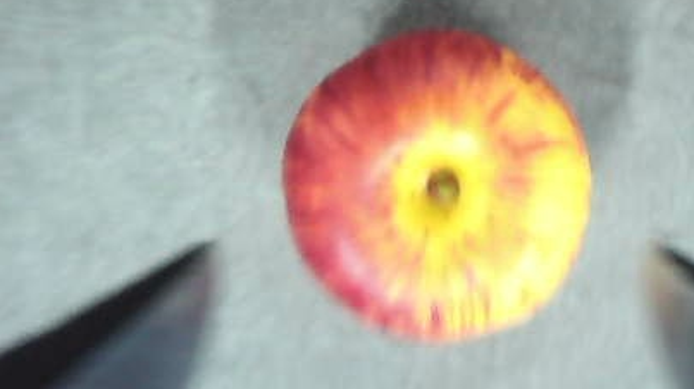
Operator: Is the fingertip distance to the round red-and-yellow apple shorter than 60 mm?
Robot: yes
